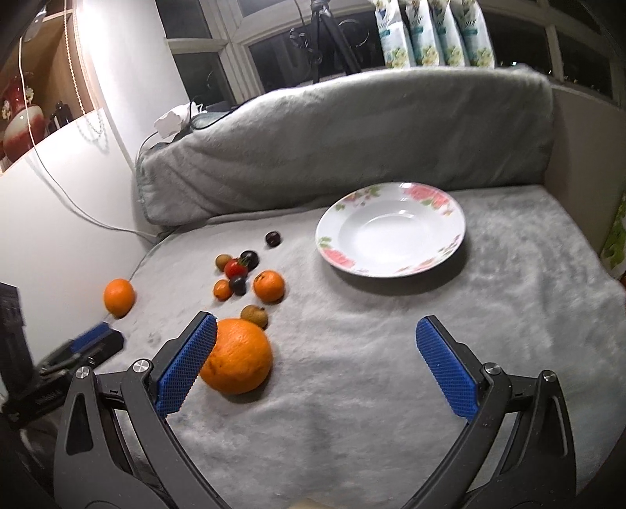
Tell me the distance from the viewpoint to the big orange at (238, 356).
171 mm
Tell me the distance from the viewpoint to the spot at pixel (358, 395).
163 mm
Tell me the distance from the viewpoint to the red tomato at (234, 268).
309 mm
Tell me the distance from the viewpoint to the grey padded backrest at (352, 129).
306 mm
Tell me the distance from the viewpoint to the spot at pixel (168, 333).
273 mm
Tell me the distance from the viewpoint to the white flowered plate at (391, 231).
298 mm
